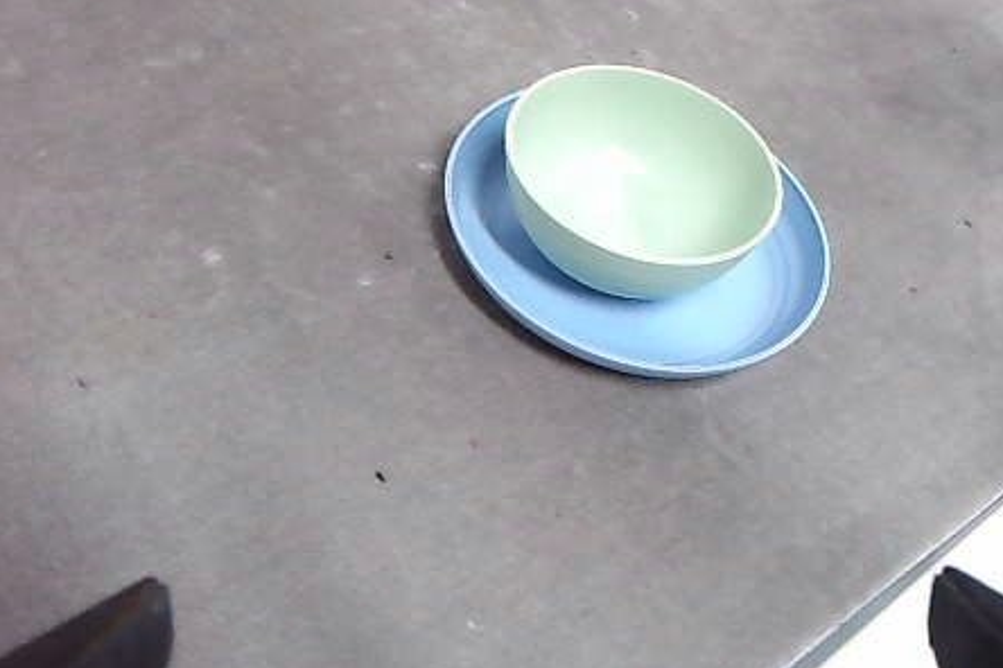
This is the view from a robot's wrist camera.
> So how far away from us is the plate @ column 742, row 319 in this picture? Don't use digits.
fifty-one centimetres
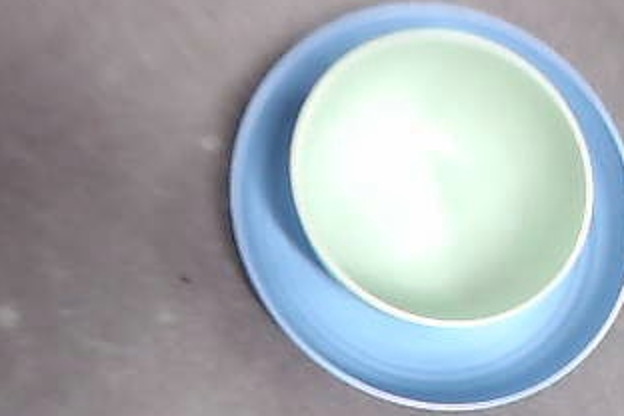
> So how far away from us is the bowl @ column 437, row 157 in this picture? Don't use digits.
forty-five centimetres
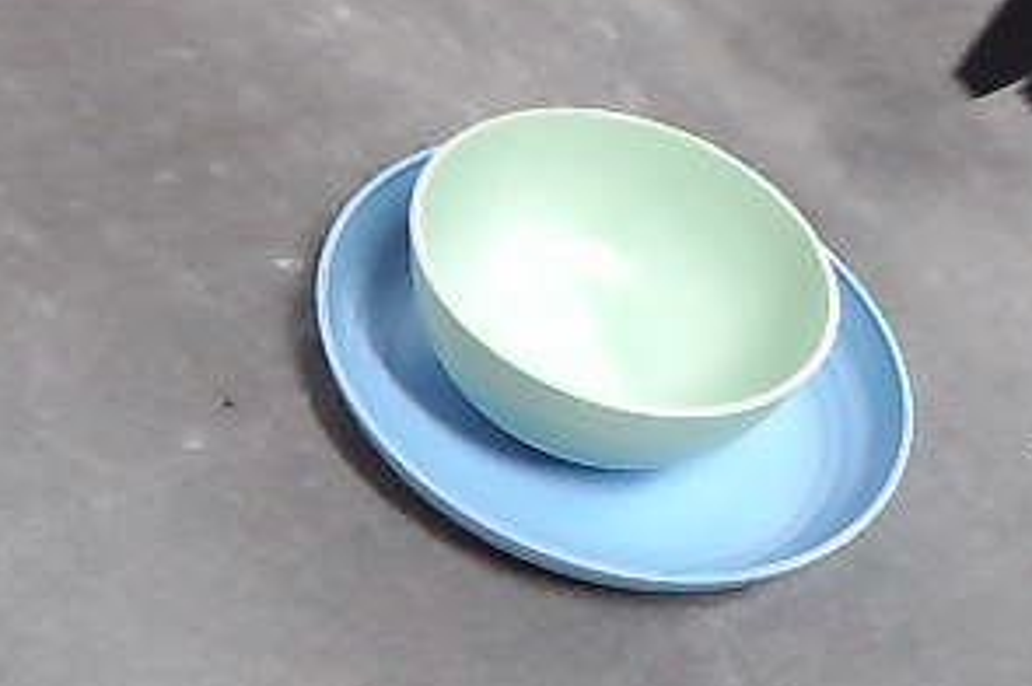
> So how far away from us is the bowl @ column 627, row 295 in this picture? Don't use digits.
fifty-five centimetres
